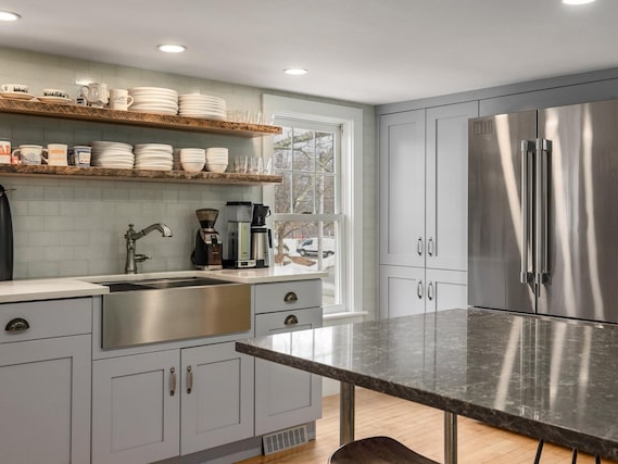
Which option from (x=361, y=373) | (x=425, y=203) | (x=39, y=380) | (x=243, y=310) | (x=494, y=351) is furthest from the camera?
(x=425, y=203)

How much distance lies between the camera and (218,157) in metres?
3.89

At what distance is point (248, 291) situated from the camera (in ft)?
11.5

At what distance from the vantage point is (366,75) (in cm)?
411

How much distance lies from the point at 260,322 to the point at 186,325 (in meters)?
0.49

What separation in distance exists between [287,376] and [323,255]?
148 cm

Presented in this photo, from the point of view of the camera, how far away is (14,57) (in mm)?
3364

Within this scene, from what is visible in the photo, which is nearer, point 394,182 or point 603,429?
point 603,429

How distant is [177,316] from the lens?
3180 mm

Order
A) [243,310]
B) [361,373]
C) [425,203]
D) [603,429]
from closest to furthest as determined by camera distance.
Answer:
[603,429] → [361,373] → [243,310] → [425,203]

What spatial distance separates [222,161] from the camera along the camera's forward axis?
154 inches

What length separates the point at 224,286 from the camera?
3370mm

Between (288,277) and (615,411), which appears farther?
(288,277)

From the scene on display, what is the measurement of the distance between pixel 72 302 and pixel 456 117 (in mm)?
3022

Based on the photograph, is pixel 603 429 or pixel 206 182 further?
pixel 206 182

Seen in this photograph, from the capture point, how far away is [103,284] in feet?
11.4

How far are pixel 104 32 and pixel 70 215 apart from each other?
3.43 ft

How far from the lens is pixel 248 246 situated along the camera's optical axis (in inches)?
162

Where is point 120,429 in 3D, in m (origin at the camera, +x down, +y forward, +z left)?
(0.92, 3.01, 0.88)

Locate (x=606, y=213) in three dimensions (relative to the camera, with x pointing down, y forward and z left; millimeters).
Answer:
(-105, 3705, -1696)

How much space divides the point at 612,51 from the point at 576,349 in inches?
93.4

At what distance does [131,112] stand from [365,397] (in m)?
2.63

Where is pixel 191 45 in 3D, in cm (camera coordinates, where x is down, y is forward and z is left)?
(-97, 335, 61)
